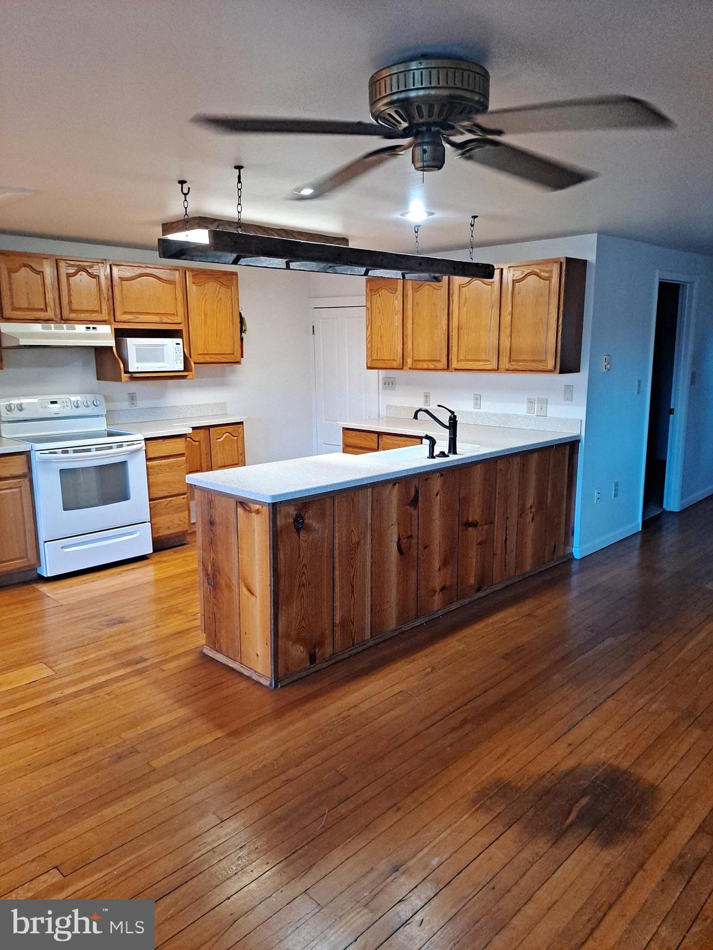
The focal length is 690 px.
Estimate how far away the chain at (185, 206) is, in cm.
316.9
